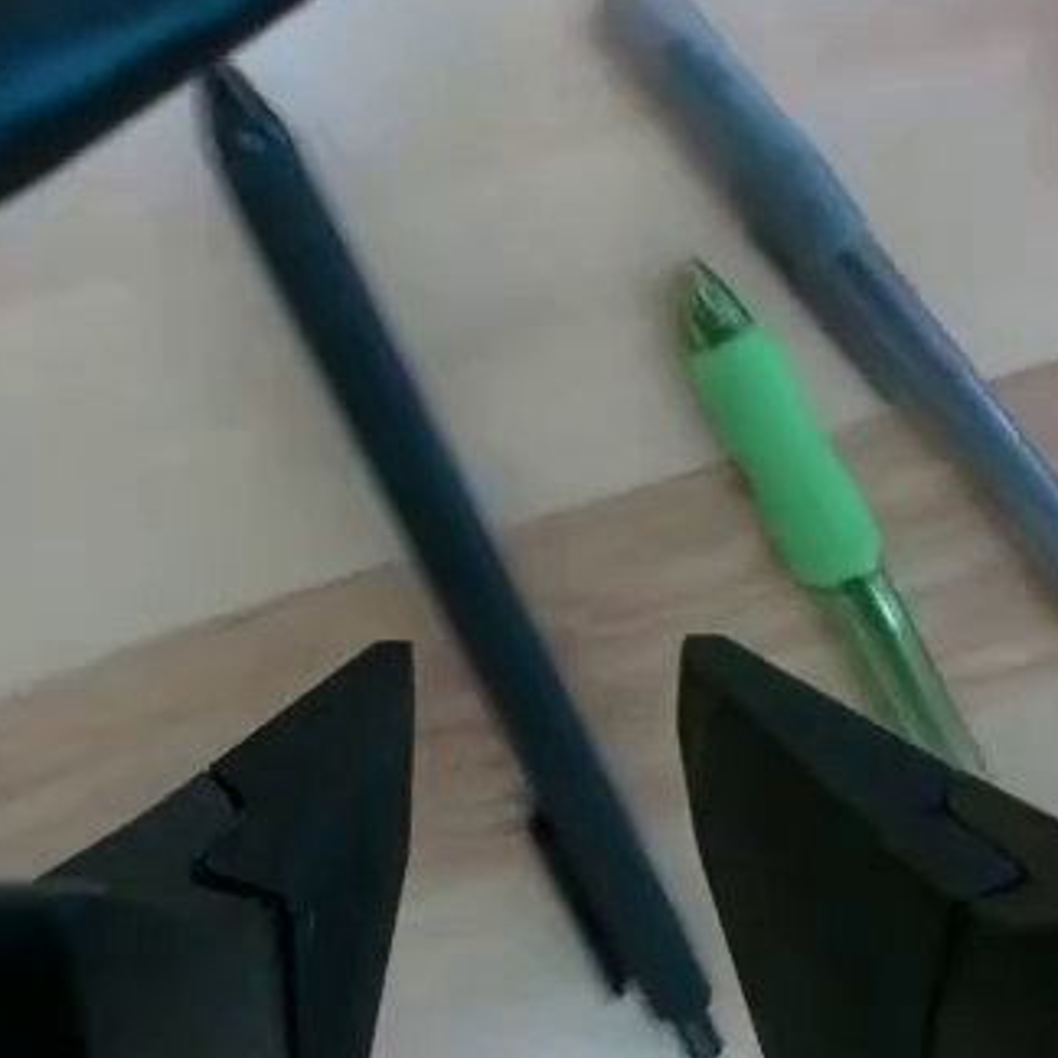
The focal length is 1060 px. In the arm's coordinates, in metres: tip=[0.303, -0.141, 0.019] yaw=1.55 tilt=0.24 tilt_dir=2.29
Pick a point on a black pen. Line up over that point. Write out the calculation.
Black pen: at (435, 546)
Spot straight below the gripper: (498, 615)
Offset right in the picture: about -0.008 m
Offset up in the picture: about 0.010 m
Picture right, in the arm's axes = (cos(yaw), sin(yaw)) = (cos(1.55), sin(1.55)) = (0.021, 1.000)
Picture up, in the arm's axes = (-sin(yaw), cos(yaw)) = (-1.000, 0.021)
Move = offset right * picture right + offset up * picture up = -0.008 * (0.021, 1.000) + 0.010 * (-1.000, 0.021) = (-0.010, -0.008) m
Target = tip + move = (0.303, -0.141) + (-0.010, -0.008) = (0.293, -0.149) m
Length of the move = sqrt((-0.010)^2 + (-0.008)^2) = 0.013 m
Lined up to begin with (within 0.02 m)? 0.013 < 0.02, so yes
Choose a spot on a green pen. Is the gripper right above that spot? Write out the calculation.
Green pen: at (798, 481)
Spot straight below the gripper: (498, 615)
Offset right in the picture: about 0.038 m
Offset up in the picture: about 0.018 m
Picture right, in the arm's axes = (cos(yaw), sin(yaw)) = (cos(1.55), sin(1.55)) = (0.021, 1.000)
Picture up, in the arm's axes = (-sin(yaw), cos(yaw)) = (-1.000, 0.021)
Move = offset right * picture right + offset up * picture up = 0.038 * (0.021, 1.000) + 0.018 * (-1.000, 0.021) = (-0.017, 0.038) m
Target = tip + move = (0.303, -0.141) + (-0.017, 0.038) = (0.286, -0.103) m
Length of the move = sqrt((-0.017)^2 + 0.038^2) = 0.042 m
Lined up (within 0.02 m)? 0.042 >= 0.02, so no
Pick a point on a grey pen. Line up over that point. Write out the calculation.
Grey pen: at (925, 383)
Spot straight below the gripper: (498, 615)
Offset right in the picture: about 0.058 m
Offset up in the picture: about 0.029 m
Picture right, in the arm's axes = (cos(yaw), sin(yaw)) = (cos(1.55), sin(1.55)) = (0.021, 1.000)
Picture up, in the arm's axes = (-sin(yaw), cos(yaw)) = (-1.000, 0.021)
Move = offset right * picture right + offset up * picture up = 0.058 * (0.021, 1.000) + 0.029 * (-1.000, 0.021) = (-0.028, 0.059) m
Target = tip + move = (0.303, -0.141) + (-0.028, 0.059) = (0.275, -0.082) m
Length of the move = sqrt((-0.028)^2 + 0.059^2) = 0.065 m
Lined up to begin with (within 0.02 m)? 0.065 >= 0.02, so no
